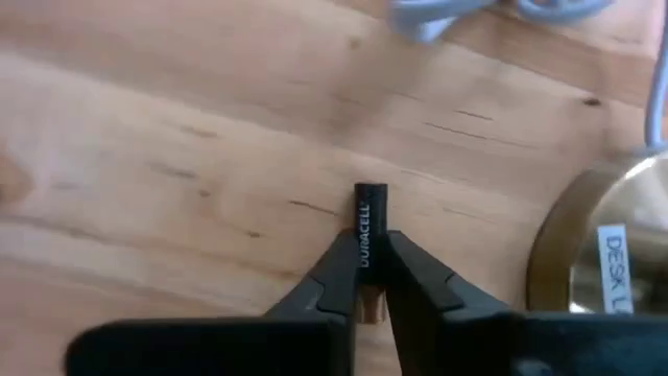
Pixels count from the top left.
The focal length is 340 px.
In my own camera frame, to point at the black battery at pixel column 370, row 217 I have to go up.
